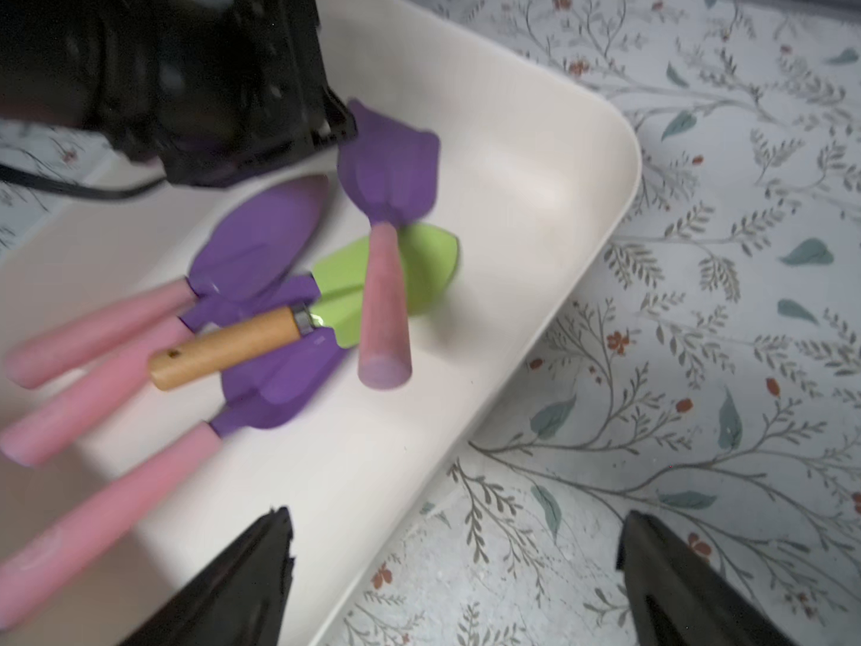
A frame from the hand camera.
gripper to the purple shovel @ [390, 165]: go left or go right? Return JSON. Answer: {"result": "left"}
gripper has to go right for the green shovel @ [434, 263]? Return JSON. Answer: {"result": false}
